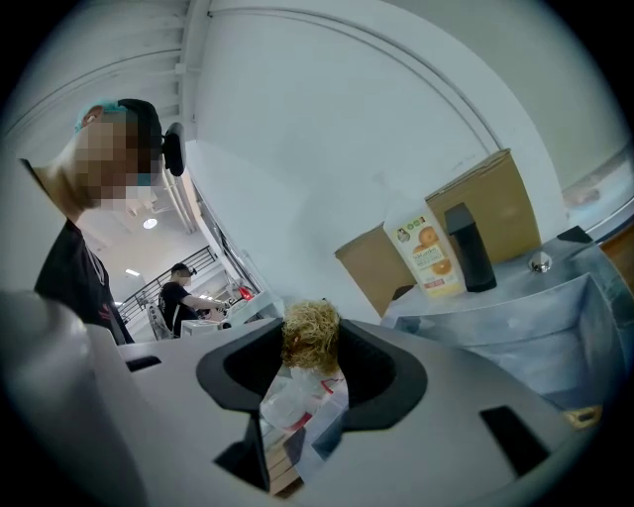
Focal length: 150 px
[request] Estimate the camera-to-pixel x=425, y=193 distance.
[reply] 305 mm
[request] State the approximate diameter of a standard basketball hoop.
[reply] A standard basketball hoop is about 45 cm (18 inches) across.
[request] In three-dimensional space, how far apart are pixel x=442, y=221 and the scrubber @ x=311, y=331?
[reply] 363 mm
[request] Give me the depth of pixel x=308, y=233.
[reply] 699 mm
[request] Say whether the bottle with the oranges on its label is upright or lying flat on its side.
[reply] It is standing upright, though it looks tilted in this view.
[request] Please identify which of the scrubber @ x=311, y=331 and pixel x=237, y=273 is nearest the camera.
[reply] The scrubber @ x=311, y=331
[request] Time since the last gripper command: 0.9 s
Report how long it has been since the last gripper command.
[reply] 0.9 s
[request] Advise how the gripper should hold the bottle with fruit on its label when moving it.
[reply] Grip it firmly around the middle and keep it upright so nothing spills.
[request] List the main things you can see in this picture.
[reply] Gripper, scrubber, labelled bottle, cardboard box, sink, two people
